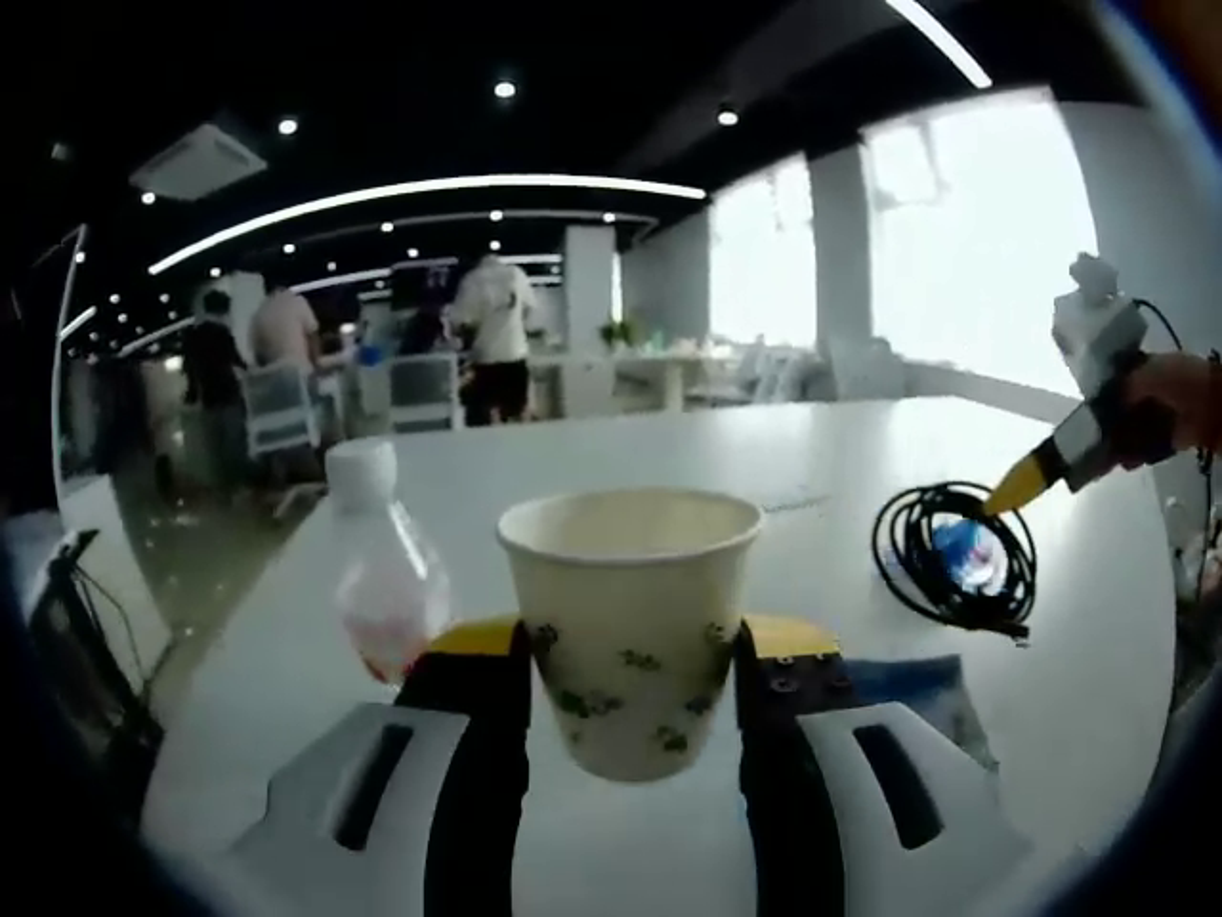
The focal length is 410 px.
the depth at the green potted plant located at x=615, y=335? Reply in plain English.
Close to 359.1 cm.
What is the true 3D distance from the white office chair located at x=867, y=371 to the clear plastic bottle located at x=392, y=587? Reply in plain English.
Approximately 168.6 cm.
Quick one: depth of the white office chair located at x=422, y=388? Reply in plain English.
The camera is 206.0 cm from the white office chair located at x=422, y=388.
